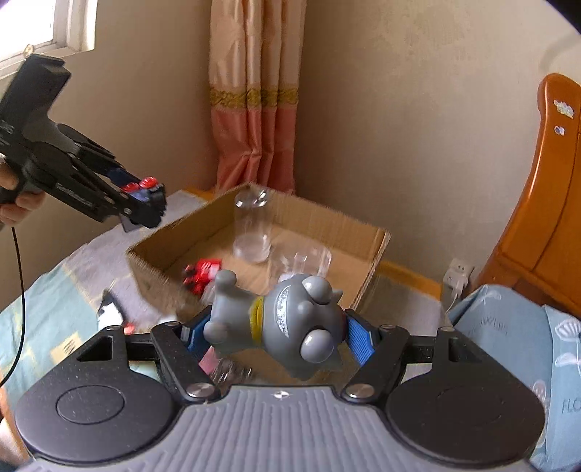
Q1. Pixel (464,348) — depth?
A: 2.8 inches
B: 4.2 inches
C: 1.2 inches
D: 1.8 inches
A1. A

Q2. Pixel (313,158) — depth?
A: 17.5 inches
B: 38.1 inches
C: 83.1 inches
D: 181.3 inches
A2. B

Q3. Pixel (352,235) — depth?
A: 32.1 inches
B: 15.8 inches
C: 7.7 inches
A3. B

